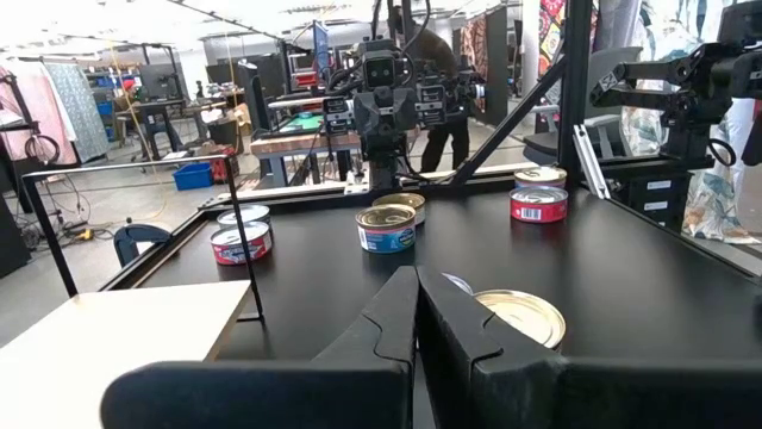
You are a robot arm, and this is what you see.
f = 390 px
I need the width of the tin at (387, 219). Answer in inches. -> The width of the tin at (387, 219) is 3.1 in.
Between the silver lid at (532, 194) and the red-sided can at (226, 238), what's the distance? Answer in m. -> The actual distance between the silver lid at (532, 194) and the red-sided can at (226, 238) is close to 0.474 m.
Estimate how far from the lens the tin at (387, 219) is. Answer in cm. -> The tin at (387, 219) lies at roughly 57.2 cm from the camera.
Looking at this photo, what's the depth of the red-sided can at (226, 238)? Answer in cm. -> The red-sided can at (226, 238) lies at roughly 56.9 cm from the camera.
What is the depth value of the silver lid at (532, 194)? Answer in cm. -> The silver lid at (532, 194) appears at a camera distance of 61.0 cm.
